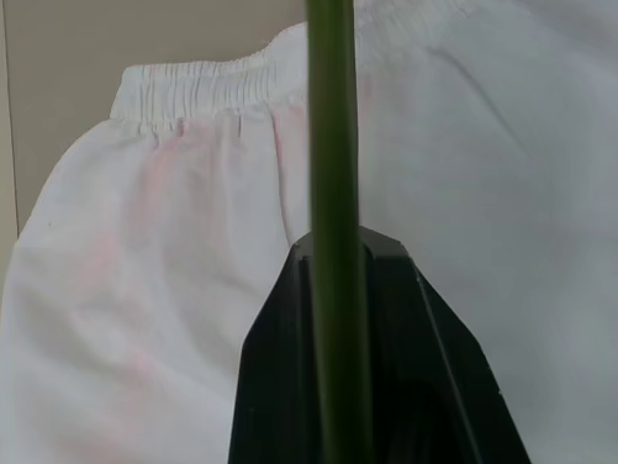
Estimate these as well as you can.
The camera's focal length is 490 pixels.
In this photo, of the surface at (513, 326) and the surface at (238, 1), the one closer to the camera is the surface at (513, 326).
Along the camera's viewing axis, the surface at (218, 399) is 7.2 inches out.
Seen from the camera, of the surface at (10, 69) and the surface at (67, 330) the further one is the surface at (10, 69).
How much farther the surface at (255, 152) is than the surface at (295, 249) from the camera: 4.6 inches.
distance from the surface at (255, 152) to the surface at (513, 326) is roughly 4.5 inches
